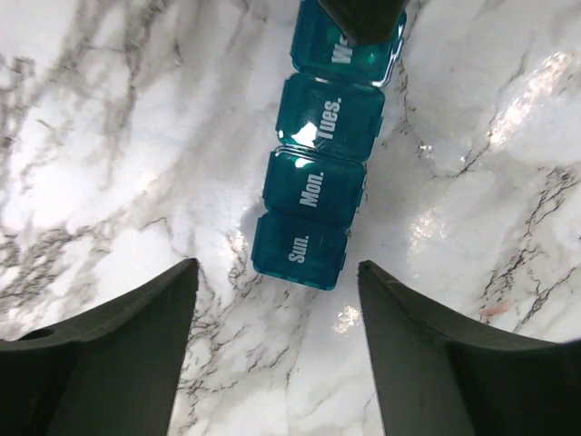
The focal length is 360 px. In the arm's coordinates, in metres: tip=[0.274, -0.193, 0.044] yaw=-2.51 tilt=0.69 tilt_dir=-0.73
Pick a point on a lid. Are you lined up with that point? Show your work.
Lid: at (293, 250)
Where the gripper would land, going straight down: (281, 261)
Offset right in the image ≈ 0.006 m
Offset up in the image ≈ 0.006 m
Image right, in the arm's axes = (cos(yaw), sin(yaw)) = (cos(-2.51), sin(-2.51)) = (-0.807, -0.590)
Image up, in the arm's axes = (-sin(yaw), cos(yaw)) = (0.590, -0.807)
Move = offset right · image right + offset up · image up = 0.006 · (-0.807, -0.590) + 0.006 · (0.590, -0.807) = (-0.001, -0.008) m
Goal = tip + move = (0.274, -0.193) + (-0.001, -0.008) = (0.273, -0.201) m
Length of the move = √((-0.001)² + (-0.008)²) = 0.008 m
Lined up (within 0.02 m)? 0.008 < 0.02, so yes
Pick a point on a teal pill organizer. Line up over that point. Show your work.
Teal pill organizer: at (329, 117)
Where the gripper would land, going straight down: (281, 261)
Offset right in the image ≈ 0.021 m
Offset up in the image ≈ 0.060 m
Image right, in the arm's axes = (cos(yaw), sin(yaw)) = (cos(-2.51), sin(-2.51)) = (-0.807, -0.590)
Image up, in the arm's axes = (-sin(yaw), cos(yaw)) = (0.590, -0.807)
Move = offset right · image right + offset up · image up = 0.021 · (-0.807, -0.590) + 0.060 · (0.590, -0.807) = (0.018, -0.061) m
Goal = tip + move = (0.274, -0.193) + (0.018, -0.061) = (0.292, -0.254) m
Length of the move = √(0.018² + (-0.061)²) = 0.064 m
Lined up to begin with (within 0.02 m)? 0.064 ≥ 0.02, so no
